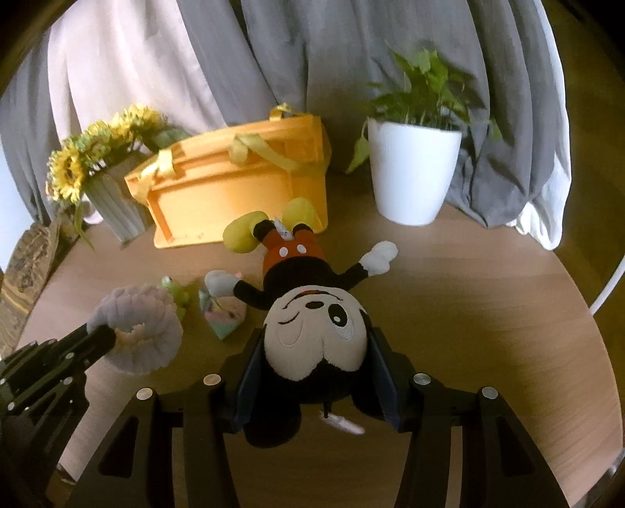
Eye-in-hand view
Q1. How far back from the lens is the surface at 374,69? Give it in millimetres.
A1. roughly 326 millimetres

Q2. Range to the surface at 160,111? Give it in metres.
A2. roughly 0.342 metres

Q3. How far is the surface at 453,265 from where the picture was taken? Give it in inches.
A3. roughly 10.9 inches

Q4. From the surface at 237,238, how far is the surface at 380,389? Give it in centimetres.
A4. roughly 13.8 centimetres

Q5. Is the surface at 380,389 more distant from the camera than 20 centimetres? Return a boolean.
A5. false

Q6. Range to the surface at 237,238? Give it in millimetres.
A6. roughly 168 millimetres

